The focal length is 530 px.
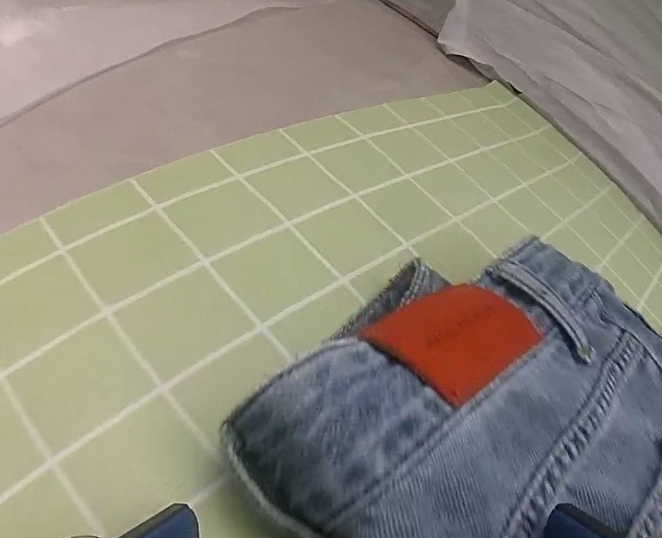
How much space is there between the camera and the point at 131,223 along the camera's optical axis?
0.243m

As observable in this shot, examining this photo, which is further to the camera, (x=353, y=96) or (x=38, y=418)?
(x=353, y=96)

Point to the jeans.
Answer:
(515, 471)

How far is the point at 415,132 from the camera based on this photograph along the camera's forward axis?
0.360 metres

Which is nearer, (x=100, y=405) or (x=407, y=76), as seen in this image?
(x=100, y=405)

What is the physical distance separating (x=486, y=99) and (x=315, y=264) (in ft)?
0.867

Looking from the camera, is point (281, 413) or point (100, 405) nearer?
point (281, 413)

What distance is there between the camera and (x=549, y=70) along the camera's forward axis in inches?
15.85

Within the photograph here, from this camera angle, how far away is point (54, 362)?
188 millimetres

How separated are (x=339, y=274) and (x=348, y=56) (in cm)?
23.1

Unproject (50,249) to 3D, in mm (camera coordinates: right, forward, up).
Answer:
(-129, 221, 15)

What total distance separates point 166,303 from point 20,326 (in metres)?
0.065

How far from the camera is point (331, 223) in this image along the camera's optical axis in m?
0.279

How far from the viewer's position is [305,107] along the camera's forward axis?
0.344 m

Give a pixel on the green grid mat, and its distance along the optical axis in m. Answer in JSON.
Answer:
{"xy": [55, 330], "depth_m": 0.197}

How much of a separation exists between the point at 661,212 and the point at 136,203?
389 mm

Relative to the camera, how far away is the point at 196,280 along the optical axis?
232 millimetres

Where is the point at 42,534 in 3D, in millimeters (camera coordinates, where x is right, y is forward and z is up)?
(-103, 147, -85)

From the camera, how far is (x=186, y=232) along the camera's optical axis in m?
0.248
